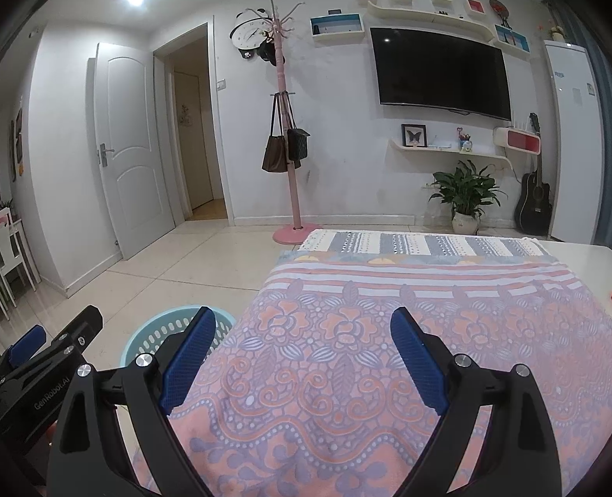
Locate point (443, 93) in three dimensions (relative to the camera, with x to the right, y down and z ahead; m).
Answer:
(0.949, -1.066, 1.192)

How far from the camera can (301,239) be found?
1592 millimetres

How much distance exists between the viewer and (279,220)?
1.964m

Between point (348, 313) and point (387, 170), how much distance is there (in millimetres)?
1521

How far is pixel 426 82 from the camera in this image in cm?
119.0

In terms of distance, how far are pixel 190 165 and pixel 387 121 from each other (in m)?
2.505

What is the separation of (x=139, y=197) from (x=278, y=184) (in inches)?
51.33

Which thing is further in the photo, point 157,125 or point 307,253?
point 157,125

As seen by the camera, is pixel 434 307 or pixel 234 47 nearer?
pixel 434 307

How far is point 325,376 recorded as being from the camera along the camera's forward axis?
9.83 inches

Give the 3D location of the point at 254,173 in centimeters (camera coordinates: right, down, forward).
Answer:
(-42.1, -60.6, 185.2)

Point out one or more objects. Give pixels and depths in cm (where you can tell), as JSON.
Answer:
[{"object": "flowery pink cloth", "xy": [384, 346], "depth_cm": 28.1}, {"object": "table", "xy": [586, 256]}]

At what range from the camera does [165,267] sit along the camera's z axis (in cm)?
144.9

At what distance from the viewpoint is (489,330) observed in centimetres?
26.1

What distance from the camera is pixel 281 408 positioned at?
8.40 inches

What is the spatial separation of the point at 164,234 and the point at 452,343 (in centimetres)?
248.5

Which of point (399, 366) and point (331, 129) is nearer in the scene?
point (399, 366)

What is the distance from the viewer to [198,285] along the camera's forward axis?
1213 mm
